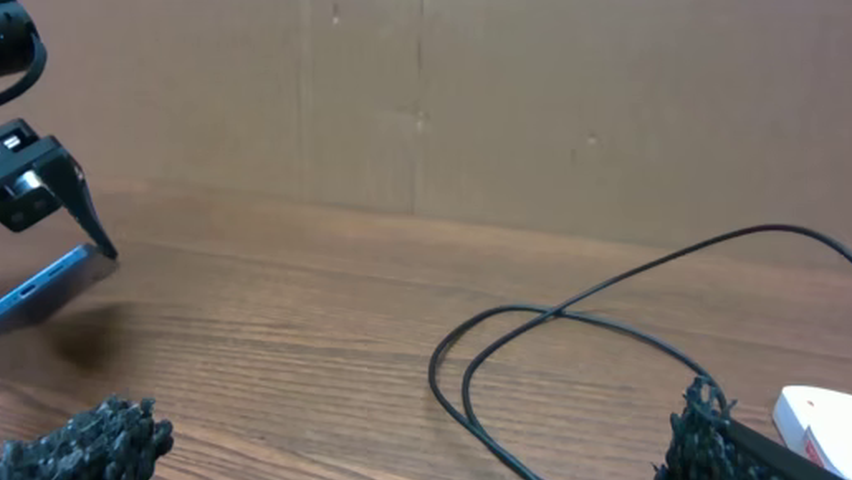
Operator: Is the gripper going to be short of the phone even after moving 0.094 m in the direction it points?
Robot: Yep
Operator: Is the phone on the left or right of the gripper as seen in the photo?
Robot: Left
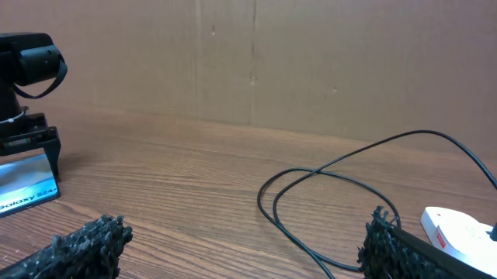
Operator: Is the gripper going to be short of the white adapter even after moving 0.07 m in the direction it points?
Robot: Yep
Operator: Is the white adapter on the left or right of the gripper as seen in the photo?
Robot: Right
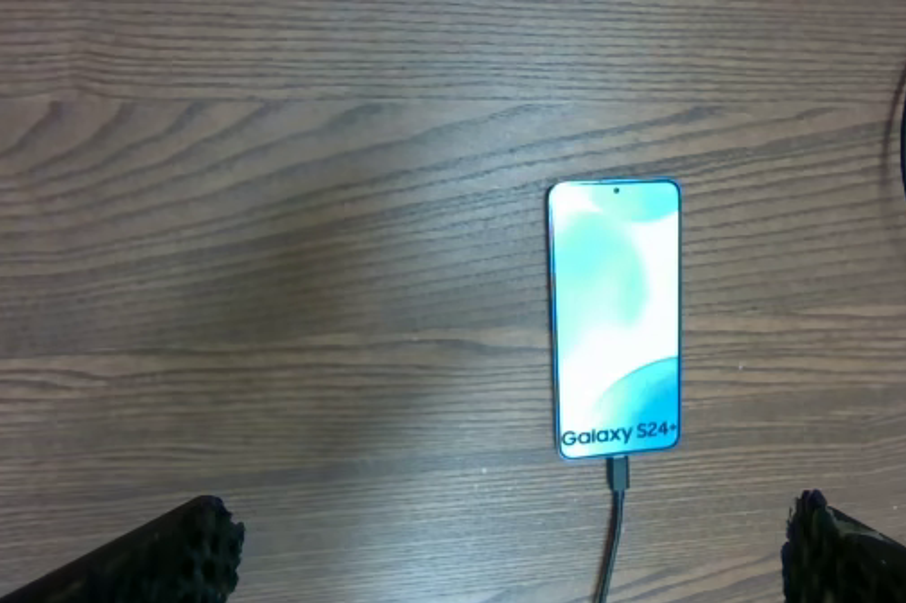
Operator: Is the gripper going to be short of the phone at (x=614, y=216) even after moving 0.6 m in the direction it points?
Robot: Nope
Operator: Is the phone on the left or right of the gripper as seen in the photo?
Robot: Right
